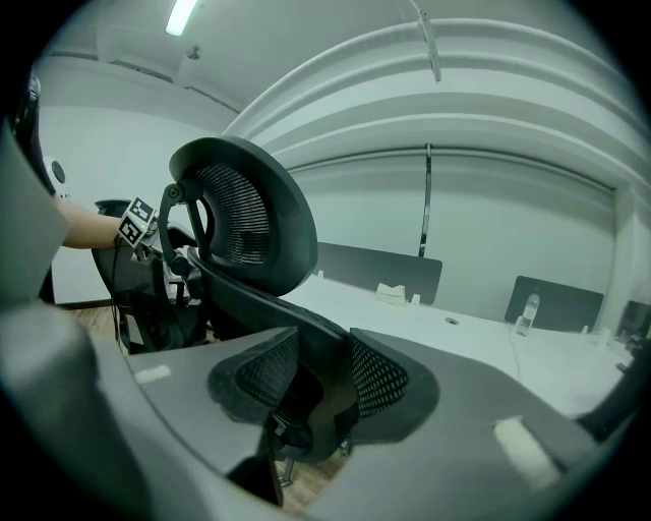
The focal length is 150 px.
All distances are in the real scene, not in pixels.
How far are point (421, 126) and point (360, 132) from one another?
0.432 meters

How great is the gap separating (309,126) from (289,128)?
0.217 m

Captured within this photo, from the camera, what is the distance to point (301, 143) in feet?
4.134

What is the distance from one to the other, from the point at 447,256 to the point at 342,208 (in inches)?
34.57

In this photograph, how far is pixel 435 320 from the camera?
22.11 inches

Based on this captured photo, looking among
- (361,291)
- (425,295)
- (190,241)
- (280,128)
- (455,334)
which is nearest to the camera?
(190,241)

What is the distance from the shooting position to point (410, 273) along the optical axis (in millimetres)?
729

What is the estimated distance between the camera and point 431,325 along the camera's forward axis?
1.718 feet

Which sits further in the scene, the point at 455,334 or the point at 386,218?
the point at 386,218

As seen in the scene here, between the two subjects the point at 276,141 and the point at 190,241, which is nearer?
the point at 190,241

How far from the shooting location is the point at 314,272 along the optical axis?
1.093 m

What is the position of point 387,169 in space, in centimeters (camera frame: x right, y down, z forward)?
(45.7, -65.0, 103.1)

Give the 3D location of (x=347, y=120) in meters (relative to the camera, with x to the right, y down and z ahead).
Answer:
(0.159, -1.025, 0.943)

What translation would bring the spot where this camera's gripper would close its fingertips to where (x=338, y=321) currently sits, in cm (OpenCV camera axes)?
(5.1, 19.1, 44.0)

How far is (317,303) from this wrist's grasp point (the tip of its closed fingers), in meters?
0.594

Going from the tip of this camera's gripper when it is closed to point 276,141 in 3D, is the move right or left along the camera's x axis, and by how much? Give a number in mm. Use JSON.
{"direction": "left", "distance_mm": 507}

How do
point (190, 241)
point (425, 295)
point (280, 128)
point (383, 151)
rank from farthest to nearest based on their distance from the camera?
point (280, 128) → point (383, 151) → point (425, 295) → point (190, 241)

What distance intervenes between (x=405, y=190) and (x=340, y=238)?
2.077ft

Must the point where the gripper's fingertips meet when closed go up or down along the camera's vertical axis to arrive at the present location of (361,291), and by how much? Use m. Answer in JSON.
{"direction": "down", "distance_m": 0.155}

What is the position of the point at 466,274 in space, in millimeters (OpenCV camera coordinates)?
(904, 121, 789)

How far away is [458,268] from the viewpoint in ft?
2.689

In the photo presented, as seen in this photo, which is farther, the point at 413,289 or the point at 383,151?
the point at 383,151

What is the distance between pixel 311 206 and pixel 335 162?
46.2 centimetres

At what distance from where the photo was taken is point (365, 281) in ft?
2.862

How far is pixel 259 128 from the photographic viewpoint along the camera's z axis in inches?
44.03

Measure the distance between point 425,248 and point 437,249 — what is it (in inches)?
3.22

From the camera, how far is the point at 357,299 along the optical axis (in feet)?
2.468
